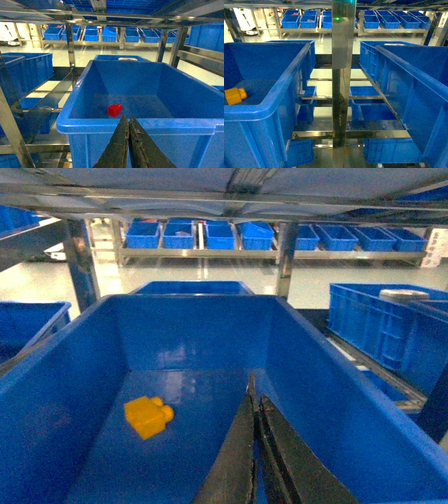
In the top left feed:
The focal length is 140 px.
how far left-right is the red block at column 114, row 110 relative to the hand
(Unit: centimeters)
Left by 1.3 cm
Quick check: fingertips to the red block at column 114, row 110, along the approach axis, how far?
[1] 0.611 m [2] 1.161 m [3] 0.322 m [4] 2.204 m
3
